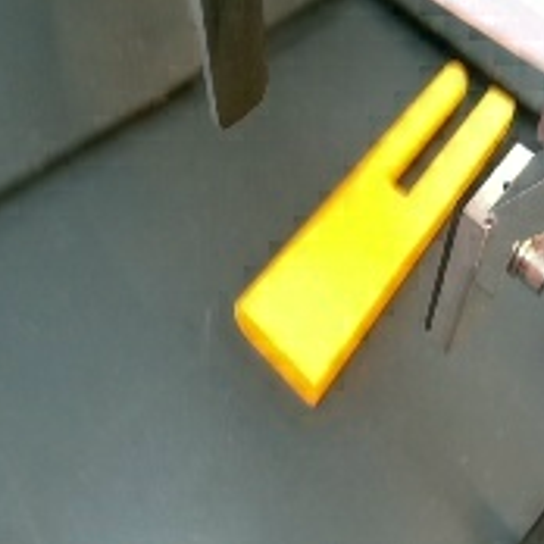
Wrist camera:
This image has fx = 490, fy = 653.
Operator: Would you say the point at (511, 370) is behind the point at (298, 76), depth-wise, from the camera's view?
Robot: No.
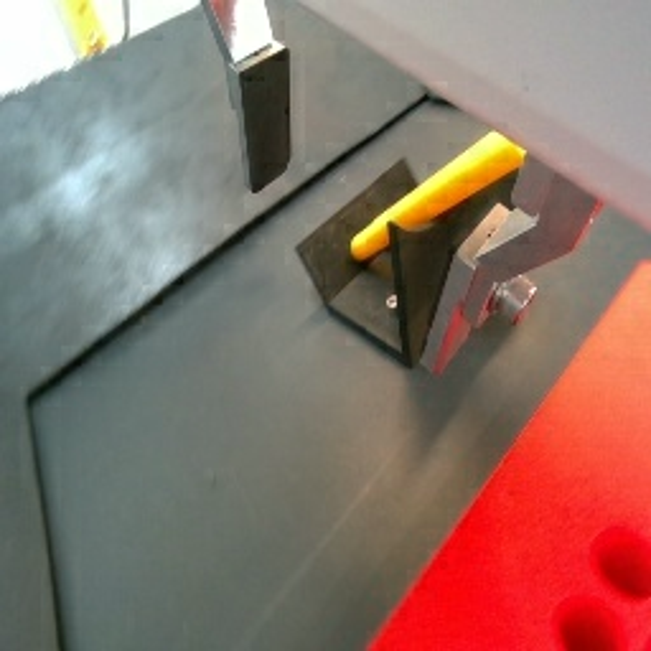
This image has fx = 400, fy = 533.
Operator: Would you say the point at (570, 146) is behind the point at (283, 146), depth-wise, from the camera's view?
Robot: No.
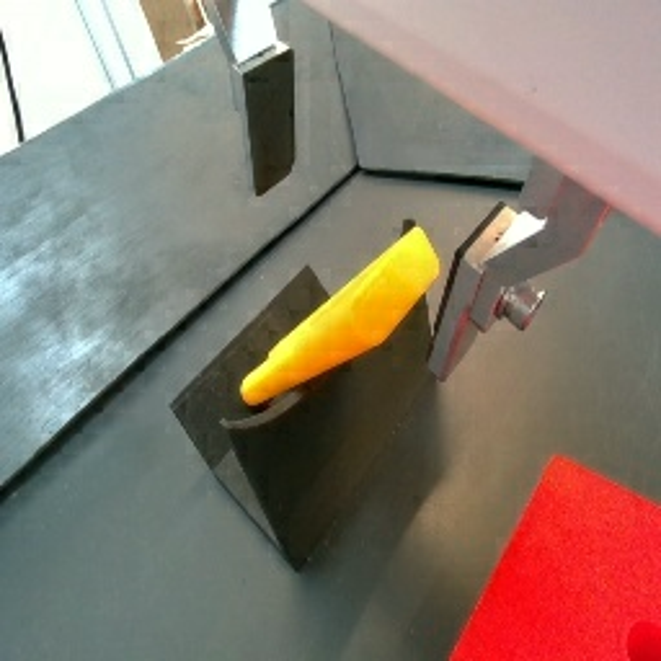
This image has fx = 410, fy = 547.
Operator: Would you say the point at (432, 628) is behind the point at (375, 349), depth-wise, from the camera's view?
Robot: No.
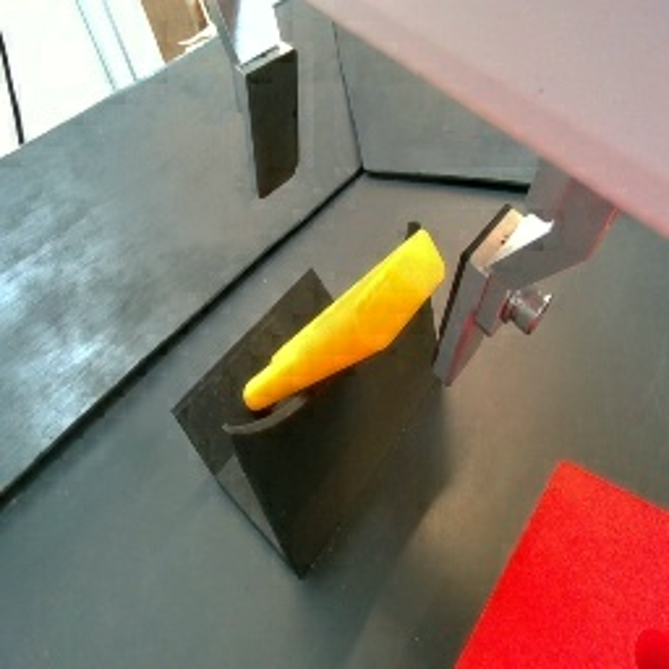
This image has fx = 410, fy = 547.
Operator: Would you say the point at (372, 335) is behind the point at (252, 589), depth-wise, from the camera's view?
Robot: No.
